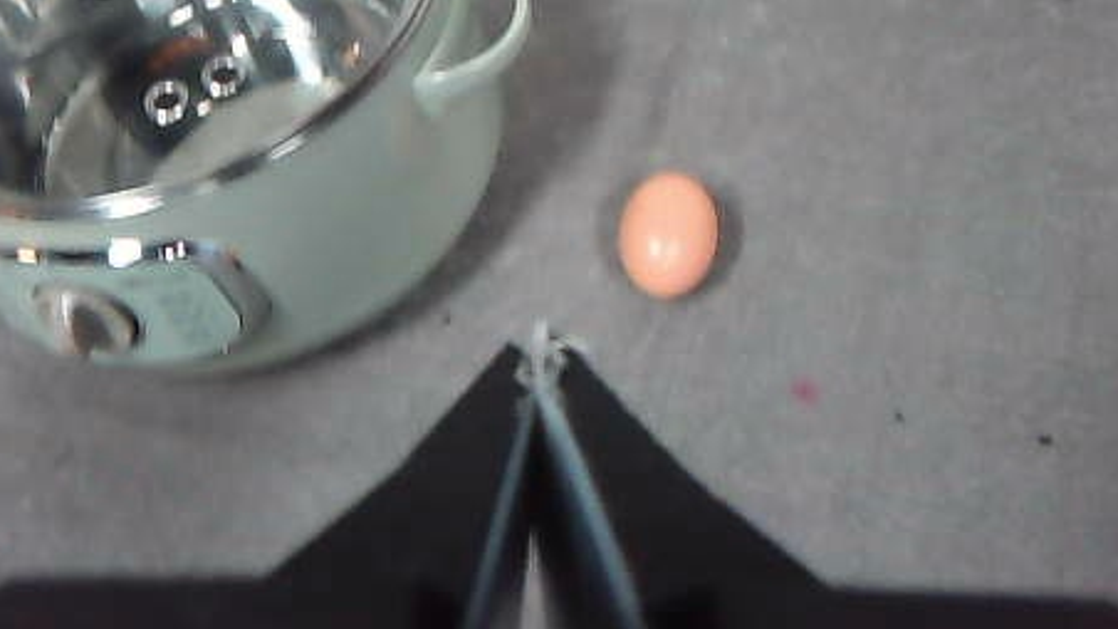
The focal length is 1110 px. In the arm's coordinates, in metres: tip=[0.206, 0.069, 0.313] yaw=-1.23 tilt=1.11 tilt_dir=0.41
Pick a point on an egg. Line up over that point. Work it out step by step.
Egg: pixel (671, 234)
Where the gripper would land: below the picture
Gap right in the picture ≈ 0.016 m
Gap up in the picture ≈ 0.217 m
Picture right, in the arm's axes = (cos(yaw), sin(yaw)) = (cos(-1.23), sin(-1.23)) = (0.334, -0.942)
Picture up, in the arm's axes = (-sin(yaw), cos(yaw)) = (0.942, 0.334)
Move = gap right * picture right + gap up * picture up = 0.016 * (0.334, -0.942) + 0.217 * (0.942, 0.334) = (0.210, 0.057) m
Goal = tip + move = (0.206, 0.069) + (0.210, 0.057) = (0.416, 0.126) m
Length of the move = sqrt(0.210^2 + 0.057^2) = 0.218 m
Lined up before moving (within 0.02 m)? 0.218 >= 0.02, so no
